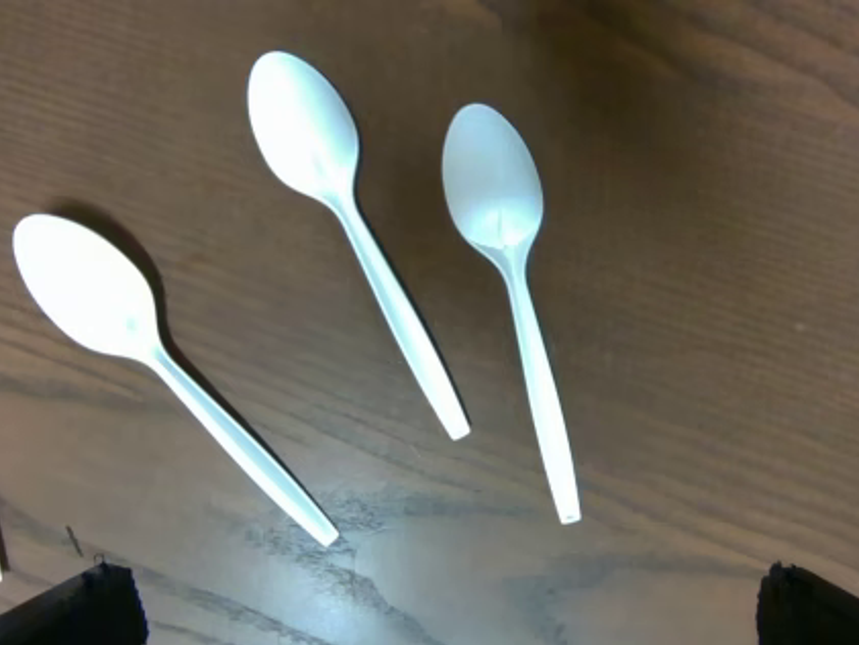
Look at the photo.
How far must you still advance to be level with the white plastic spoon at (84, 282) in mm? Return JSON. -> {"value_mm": 173}
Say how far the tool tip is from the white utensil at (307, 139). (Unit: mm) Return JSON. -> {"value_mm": 209}
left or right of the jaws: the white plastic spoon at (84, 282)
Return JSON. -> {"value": "left"}
